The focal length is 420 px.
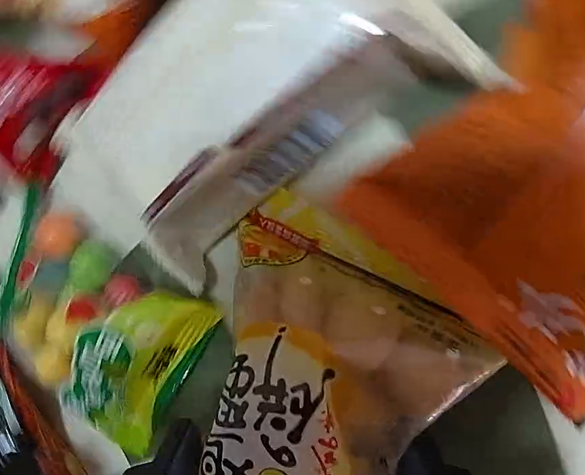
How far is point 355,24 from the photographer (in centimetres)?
8.6

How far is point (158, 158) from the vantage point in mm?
105

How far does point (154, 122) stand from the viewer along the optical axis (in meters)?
0.104

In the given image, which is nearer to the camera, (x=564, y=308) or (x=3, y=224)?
(x=564, y=308)

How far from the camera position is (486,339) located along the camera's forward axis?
75mm

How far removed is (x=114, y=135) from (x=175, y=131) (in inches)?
0.89

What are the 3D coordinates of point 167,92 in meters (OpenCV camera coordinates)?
(-0.032, -0.039, 0.102)

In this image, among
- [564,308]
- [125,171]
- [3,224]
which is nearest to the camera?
[564,308]

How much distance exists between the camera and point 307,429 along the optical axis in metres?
0.085

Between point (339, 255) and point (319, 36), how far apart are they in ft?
0.169

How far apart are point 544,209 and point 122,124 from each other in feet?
0.345

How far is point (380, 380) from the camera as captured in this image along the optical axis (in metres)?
0.086

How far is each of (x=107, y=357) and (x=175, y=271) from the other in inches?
1.54

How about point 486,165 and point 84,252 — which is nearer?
point 486,165

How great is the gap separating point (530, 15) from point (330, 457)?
4.38 inches

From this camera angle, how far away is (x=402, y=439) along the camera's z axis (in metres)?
0.085

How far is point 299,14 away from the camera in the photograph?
88 millimetres

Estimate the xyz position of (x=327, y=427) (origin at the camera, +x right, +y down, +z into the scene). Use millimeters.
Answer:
(8, 41, 85)

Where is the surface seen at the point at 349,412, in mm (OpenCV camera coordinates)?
(13, 38, 86)

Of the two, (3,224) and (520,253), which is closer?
(520,253)

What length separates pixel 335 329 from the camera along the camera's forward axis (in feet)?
0.300

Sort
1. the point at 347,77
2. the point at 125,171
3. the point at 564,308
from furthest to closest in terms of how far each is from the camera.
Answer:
the point at 125,171
the point at 347,77
the point at 564,308

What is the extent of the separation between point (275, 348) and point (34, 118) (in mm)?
109
